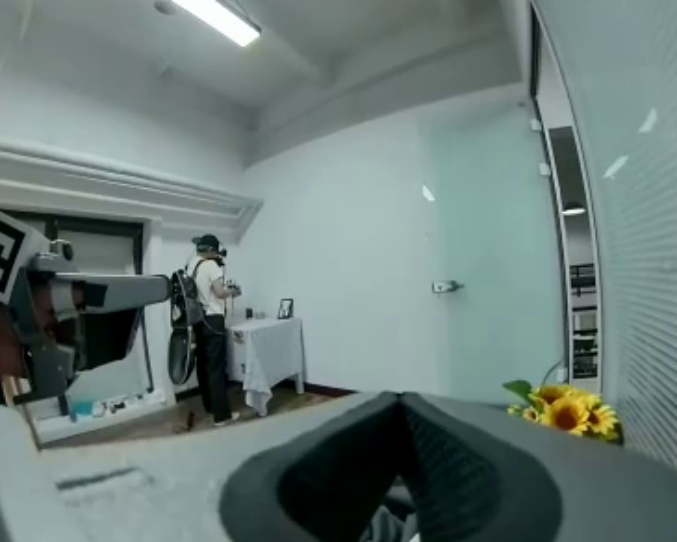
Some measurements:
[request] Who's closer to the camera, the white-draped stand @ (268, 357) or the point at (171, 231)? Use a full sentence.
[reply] Depth-wise, of the white-draped stand @ (268, 357) and the point at (171, 231), the nearer is the white-draped stand @ (268, 357).
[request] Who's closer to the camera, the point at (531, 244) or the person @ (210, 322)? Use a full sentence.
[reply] Depth-wise, of the point at (531, 244) and the person @ (210, 322), the nearer is the point at (531, 244).
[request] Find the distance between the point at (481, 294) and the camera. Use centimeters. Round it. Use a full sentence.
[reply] In camera coordinates, the point at (481, 294) has a depth of 184 cm.
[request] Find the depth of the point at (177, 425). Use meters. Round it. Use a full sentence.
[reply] From the lens, the point at (177, 425) is about 2.26 m away.
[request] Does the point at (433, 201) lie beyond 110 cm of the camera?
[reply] yes
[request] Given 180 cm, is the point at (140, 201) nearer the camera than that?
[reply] no
